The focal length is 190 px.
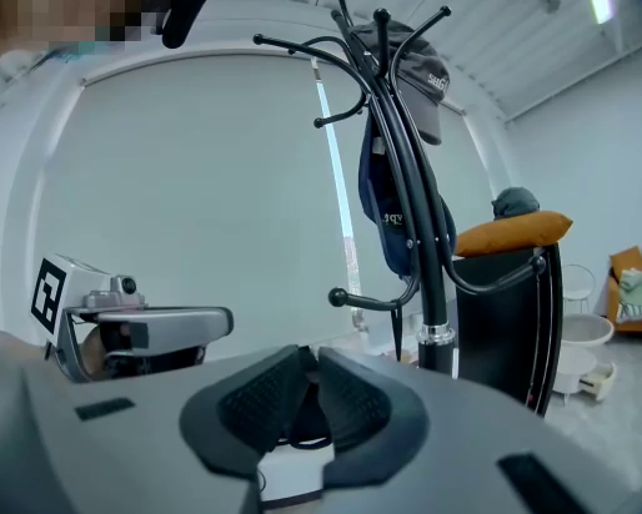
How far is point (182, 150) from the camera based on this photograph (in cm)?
69.1

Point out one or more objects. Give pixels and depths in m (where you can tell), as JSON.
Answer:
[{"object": "umbrella", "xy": [385, 216], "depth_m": 0.255}, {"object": "grey cap", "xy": [425, 72]}, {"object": "coat stand", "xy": [422, 251], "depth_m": 0.221}]

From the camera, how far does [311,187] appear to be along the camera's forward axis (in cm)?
86.7

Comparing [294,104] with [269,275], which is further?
[294,104]

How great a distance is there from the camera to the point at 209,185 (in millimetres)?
722

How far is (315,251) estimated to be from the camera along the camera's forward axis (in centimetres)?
83.9

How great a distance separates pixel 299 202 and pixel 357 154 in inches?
18.34

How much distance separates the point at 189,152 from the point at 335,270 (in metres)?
0.885

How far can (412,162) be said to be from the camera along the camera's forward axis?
0.224 m

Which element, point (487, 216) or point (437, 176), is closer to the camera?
point (437, 176)

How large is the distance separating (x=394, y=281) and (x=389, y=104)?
838mm

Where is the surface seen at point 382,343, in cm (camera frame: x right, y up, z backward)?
(45.8, -63.7, -128.7)

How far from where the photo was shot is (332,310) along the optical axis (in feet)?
2.743

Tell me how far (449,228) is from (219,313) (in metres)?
0.301

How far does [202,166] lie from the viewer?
28.26 inches

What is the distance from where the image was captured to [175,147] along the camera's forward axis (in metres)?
0.678

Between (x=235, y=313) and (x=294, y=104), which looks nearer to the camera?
(x=235, y=313)

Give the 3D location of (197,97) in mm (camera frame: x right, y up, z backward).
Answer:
(-662, 875, -725)
